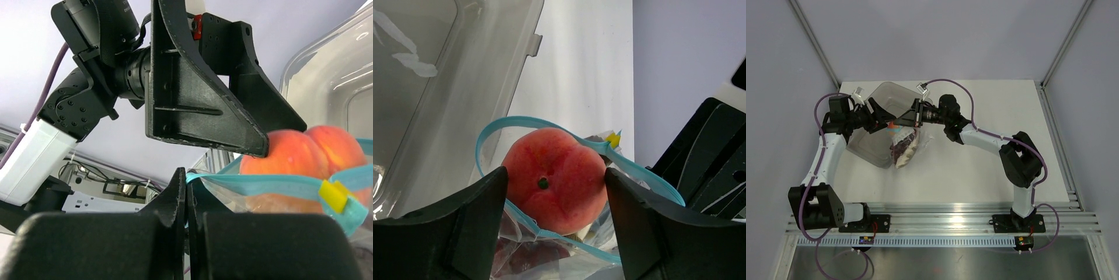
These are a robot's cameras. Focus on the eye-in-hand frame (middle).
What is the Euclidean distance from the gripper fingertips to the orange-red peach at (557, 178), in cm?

roughly 1.0 cm

